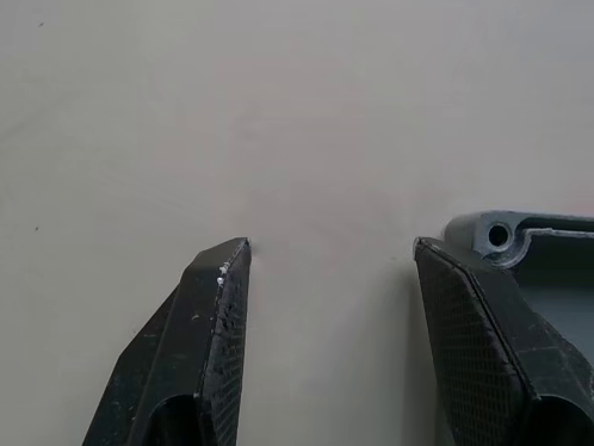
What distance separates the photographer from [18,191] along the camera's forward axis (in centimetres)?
10.8

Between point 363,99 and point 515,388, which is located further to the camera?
point 363,99

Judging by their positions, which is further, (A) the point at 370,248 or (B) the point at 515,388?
(A) the point at 370,248

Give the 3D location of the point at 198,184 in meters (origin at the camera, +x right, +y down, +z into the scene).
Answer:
(-0.023, -0.009, 0.108)

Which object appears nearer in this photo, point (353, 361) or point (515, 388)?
point (515, 388)

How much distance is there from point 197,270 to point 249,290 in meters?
0.028

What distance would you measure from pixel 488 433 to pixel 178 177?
0.079 metres

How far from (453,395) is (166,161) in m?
0.077

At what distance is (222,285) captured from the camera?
7.5cm

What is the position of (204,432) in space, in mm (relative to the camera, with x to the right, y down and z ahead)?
(-12, 27, 61)

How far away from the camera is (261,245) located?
10.7 centimetres

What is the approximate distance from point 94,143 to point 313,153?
0.051 meters

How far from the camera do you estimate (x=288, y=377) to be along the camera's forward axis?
0.335 ft

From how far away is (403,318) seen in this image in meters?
0.106

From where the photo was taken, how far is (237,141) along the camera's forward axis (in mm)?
109

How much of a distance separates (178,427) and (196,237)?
2.04 inches

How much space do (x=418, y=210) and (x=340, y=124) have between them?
0.027 meters

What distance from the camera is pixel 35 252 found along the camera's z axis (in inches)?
4.22

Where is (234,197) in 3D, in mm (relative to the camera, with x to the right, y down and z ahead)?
(-14, -6, 108)

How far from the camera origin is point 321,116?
0.111 m

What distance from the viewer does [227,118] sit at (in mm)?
110
